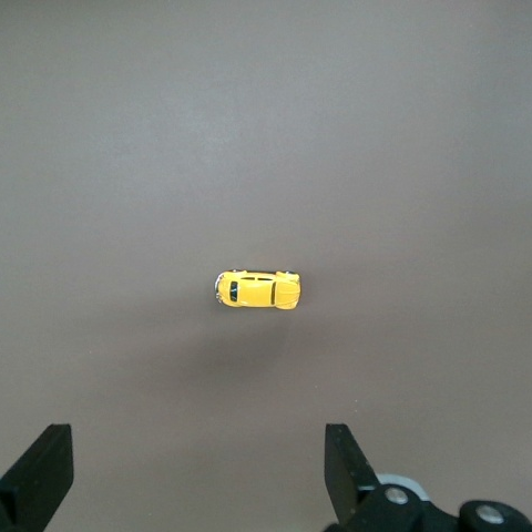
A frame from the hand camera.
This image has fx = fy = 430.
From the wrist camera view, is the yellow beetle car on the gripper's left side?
no
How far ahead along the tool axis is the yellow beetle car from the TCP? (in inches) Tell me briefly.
15.0 inches in the pointing direction.
